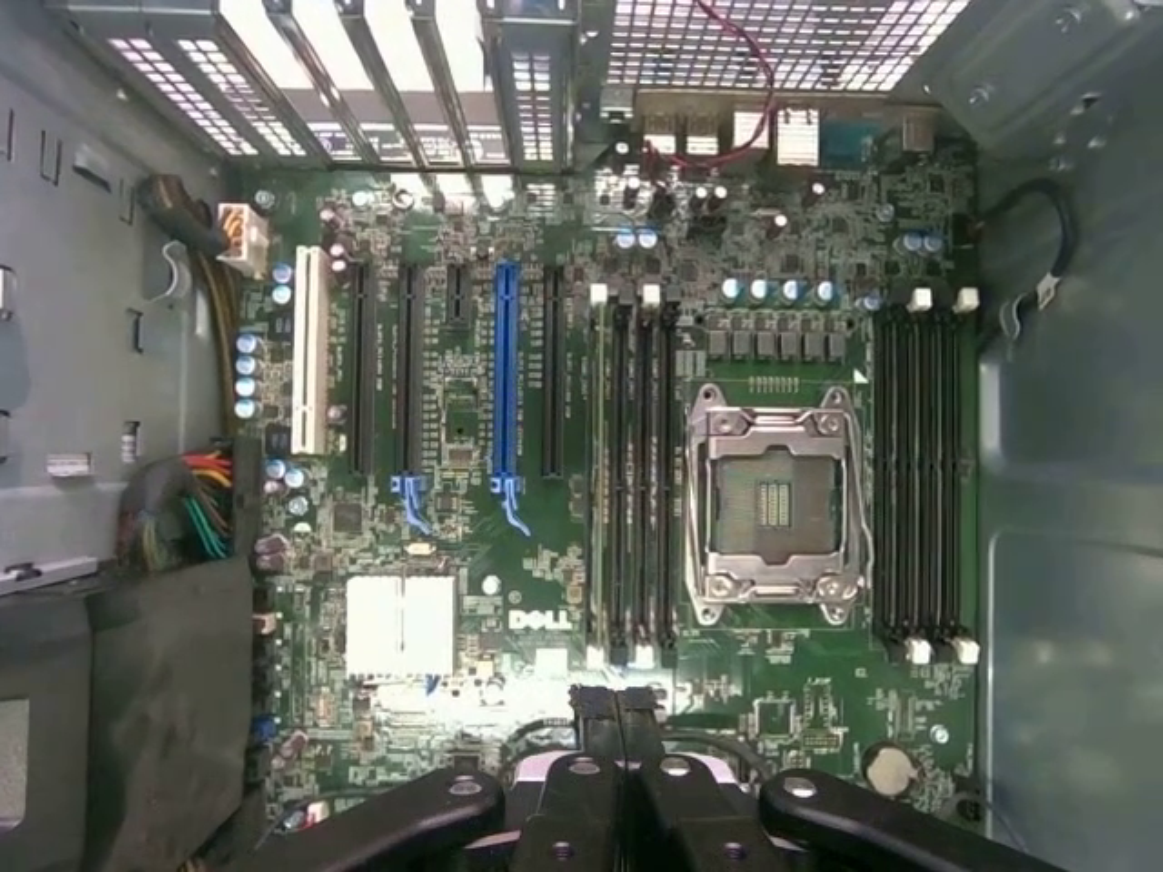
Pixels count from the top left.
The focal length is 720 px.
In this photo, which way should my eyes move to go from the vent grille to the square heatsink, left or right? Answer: Left
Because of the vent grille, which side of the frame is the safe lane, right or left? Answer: Left
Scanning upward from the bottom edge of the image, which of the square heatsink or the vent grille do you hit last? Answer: The vent grille
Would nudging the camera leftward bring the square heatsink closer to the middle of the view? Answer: Yes
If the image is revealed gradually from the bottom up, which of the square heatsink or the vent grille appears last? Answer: The vent grille
